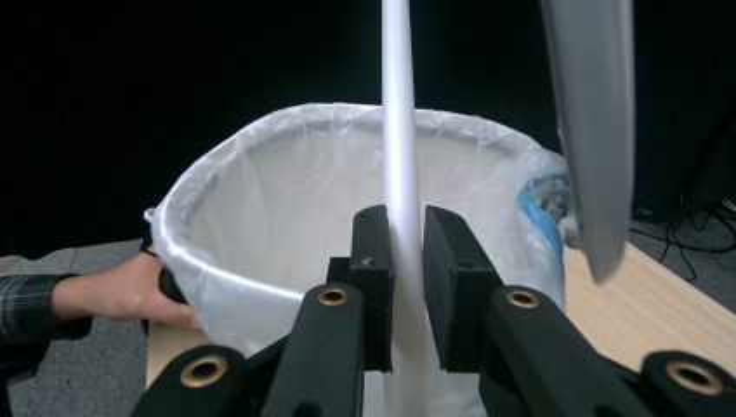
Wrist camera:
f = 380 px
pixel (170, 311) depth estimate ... 337 mm
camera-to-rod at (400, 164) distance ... 115 mm
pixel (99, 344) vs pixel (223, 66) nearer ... pixel (223, 66)
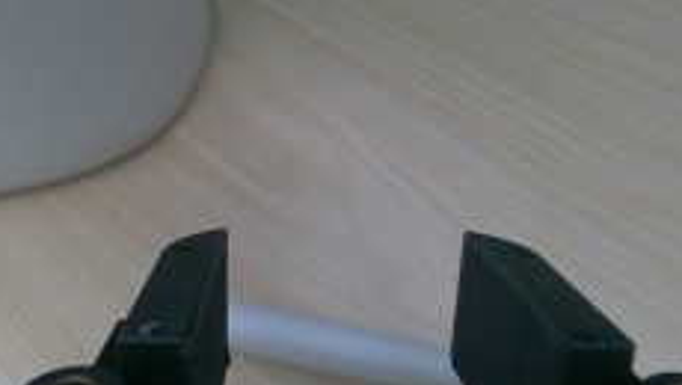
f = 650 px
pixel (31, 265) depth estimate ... 166 mm
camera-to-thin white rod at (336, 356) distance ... 152 mm
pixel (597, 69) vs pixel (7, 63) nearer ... pixel (7, 63)
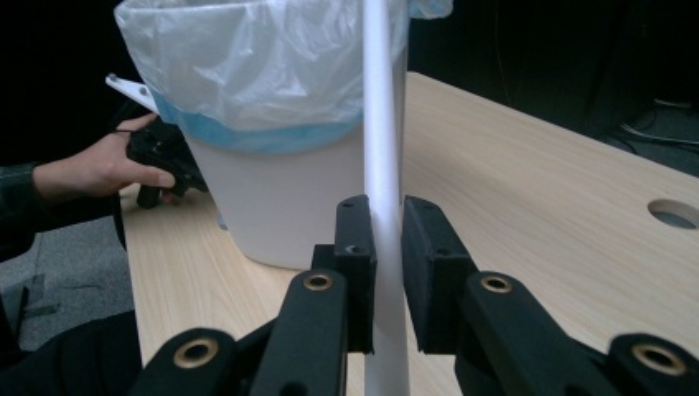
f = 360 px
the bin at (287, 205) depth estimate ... 299 mm
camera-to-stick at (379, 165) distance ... 111 mm
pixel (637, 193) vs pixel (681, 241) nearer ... pixel (681, 241)
